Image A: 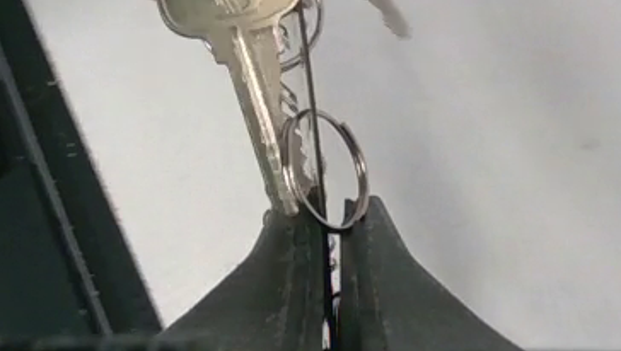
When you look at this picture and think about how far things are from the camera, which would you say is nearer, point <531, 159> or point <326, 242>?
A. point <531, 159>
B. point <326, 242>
B. point <326, 242>
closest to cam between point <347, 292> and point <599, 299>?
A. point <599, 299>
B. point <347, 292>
B. point <347, 292>
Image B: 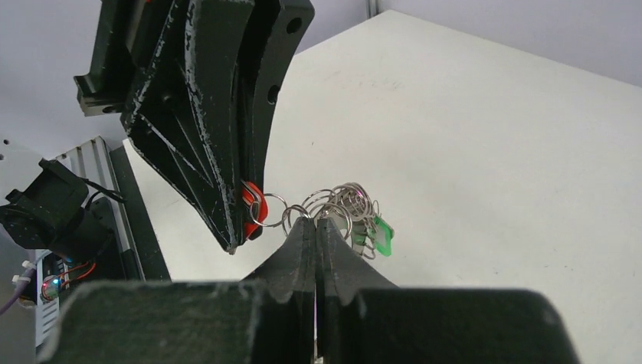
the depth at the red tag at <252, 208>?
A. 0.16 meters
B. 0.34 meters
A. 0.16 meters
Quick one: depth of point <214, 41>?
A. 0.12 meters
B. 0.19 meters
A. 0.12 meters
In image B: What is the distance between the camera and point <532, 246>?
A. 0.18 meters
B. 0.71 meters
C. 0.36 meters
C. 0.36 meters
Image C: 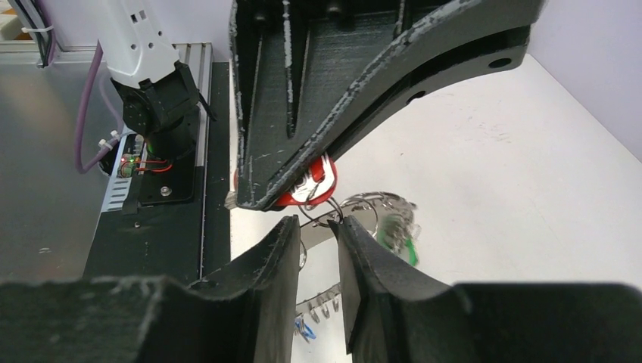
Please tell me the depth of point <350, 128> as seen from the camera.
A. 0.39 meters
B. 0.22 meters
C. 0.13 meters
C. 0.13 meters
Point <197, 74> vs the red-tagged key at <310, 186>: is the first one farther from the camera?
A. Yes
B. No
A. Yes
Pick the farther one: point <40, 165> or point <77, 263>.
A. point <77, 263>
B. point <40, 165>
B. point <40, 165>
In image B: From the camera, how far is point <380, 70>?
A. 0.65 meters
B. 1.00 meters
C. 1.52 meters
A. 0.65 meters
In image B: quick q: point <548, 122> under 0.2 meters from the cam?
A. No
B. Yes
A. No
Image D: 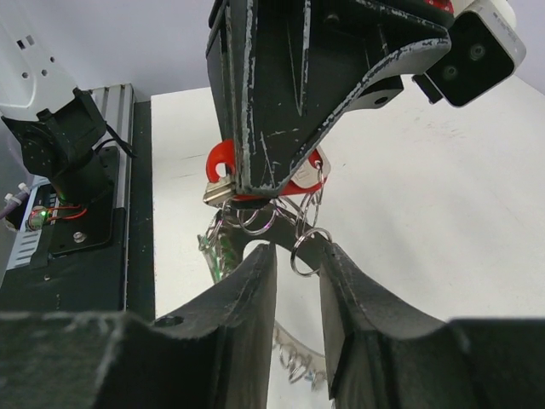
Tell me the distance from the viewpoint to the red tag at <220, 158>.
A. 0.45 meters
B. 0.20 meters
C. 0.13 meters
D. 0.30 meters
C. 0.13 meters
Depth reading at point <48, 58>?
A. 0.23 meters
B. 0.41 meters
B. 0.41 meters
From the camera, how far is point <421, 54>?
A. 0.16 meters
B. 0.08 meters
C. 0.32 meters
A. 0.16 meters
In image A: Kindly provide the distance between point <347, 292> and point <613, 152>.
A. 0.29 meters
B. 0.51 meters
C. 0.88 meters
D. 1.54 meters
A. 0.29 meters
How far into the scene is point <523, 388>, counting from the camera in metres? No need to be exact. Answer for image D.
0.03 meters
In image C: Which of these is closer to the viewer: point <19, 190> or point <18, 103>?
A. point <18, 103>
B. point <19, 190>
B. point <19, 190>
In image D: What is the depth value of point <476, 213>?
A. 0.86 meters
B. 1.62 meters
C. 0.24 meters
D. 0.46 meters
D. 0.46 meters
